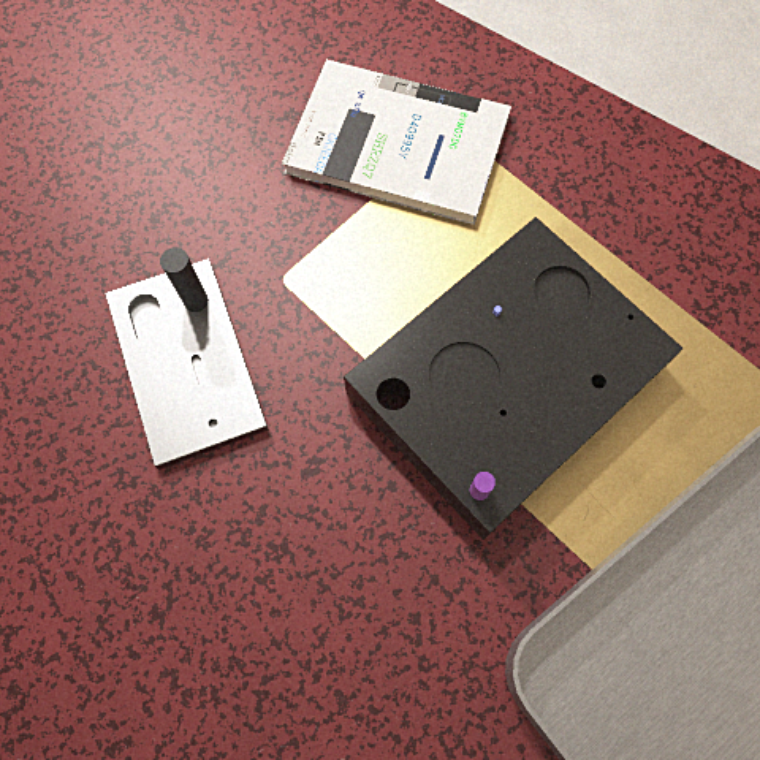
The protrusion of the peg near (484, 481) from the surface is 0.028 m.
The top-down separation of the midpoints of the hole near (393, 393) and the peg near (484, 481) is 0.094 m.
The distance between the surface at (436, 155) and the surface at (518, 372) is 0.221 m.
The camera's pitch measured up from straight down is 20 degrees.
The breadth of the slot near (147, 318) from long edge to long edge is 0.026 m.
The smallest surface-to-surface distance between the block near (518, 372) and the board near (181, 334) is 0.067 m.
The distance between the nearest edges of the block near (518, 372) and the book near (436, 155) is 0.042 m.
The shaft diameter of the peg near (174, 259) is 0.021 m.
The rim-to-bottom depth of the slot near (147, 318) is 0.009 m.
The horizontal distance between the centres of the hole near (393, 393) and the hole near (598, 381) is 0.154 m.
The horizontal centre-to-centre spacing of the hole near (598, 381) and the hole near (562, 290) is 0.078 m.
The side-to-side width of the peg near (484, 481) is 0.014 m.
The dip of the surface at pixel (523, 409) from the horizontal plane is 0 degrees.
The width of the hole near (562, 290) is 0.044 m.
